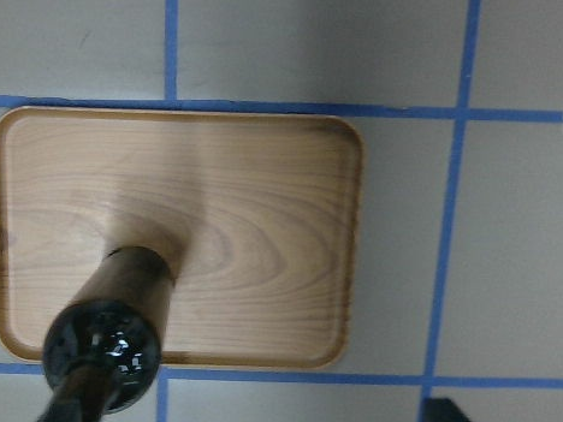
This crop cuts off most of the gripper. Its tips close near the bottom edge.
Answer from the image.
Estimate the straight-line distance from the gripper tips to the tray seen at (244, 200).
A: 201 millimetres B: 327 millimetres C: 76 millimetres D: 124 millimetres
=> B
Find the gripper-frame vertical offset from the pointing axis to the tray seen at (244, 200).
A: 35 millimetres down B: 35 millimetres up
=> B
